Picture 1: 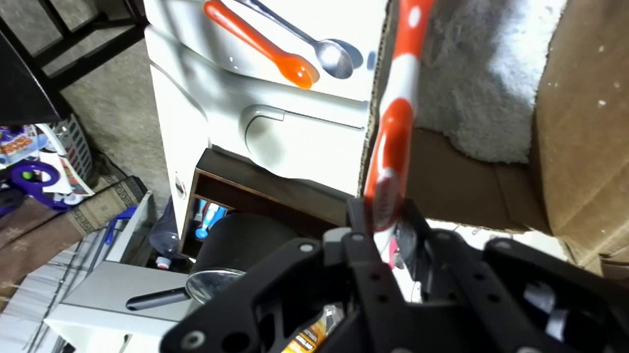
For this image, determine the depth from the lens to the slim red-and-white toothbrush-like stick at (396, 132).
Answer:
~144 millimetres
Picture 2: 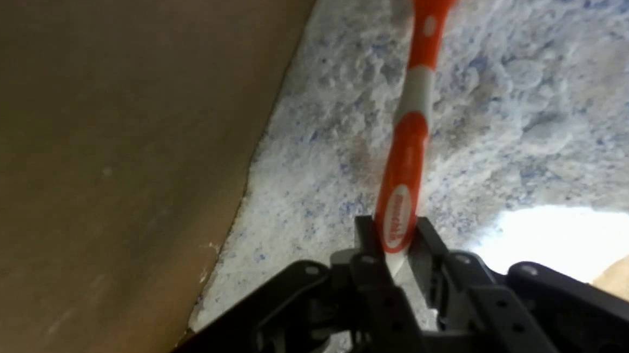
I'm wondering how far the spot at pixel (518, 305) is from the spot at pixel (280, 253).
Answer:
~141 millimetres
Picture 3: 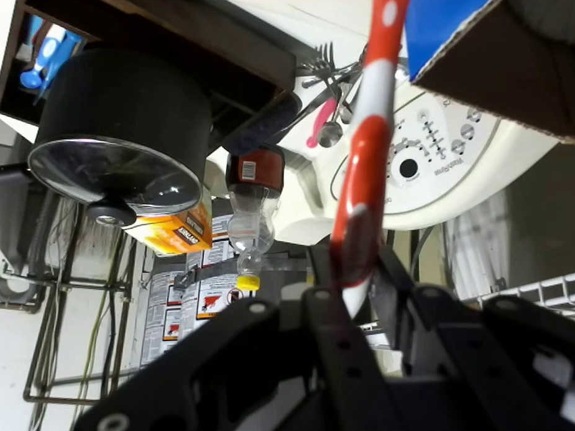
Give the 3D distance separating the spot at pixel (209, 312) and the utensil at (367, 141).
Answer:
~1038 millimetres
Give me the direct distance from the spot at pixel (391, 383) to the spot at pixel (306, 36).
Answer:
~512 millimetres
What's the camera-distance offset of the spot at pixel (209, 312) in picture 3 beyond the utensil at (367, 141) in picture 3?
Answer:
~979 millimetres
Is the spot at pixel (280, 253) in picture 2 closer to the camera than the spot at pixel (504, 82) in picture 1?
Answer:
yes
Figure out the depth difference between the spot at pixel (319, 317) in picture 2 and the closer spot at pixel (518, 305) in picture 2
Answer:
~31 millimetres
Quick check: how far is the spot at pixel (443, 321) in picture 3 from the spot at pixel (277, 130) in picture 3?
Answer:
~592 millimetres
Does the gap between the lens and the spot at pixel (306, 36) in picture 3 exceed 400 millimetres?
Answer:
yes
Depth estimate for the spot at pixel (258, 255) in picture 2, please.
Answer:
~218 millimetres
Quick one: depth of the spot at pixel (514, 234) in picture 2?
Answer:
~193 millimetres
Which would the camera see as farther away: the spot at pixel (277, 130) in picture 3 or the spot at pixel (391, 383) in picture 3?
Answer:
the spot at pixel (277, 130) in picture 3
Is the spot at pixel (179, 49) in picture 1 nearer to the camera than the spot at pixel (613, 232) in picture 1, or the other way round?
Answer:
the spot at pixel (613, 232) in picture 1
